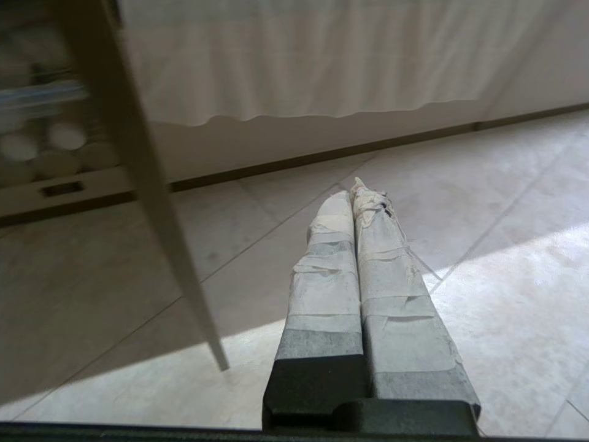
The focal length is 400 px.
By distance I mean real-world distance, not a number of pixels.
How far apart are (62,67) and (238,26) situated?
371 mm

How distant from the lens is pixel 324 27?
64.5cm

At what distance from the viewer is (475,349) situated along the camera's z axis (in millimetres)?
803

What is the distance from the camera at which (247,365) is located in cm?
75.7

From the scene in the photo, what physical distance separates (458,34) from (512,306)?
60.0 cm

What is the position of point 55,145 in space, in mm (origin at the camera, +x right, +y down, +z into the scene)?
(-445, -142, 756)

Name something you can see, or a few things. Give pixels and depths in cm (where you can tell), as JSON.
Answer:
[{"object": "open cabinet door", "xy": [138, 183]}, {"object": "tiled floor", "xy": [508, 295], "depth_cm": 87.1}]

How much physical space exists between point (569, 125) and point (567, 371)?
0.796 metres

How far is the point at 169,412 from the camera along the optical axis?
70.9 cm

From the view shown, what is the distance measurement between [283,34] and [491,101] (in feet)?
2.152

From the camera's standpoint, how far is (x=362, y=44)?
69.3cm

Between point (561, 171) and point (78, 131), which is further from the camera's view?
point (561, 171)

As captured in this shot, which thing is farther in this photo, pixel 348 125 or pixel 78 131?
pixel 348 125

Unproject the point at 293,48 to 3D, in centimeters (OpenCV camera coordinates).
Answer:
(-0.1, -29.1, 66.1)

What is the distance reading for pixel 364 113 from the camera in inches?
34.81

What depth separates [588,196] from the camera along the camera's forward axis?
1.039m

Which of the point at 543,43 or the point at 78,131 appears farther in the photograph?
the point at 543,43

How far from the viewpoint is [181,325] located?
0.787 m
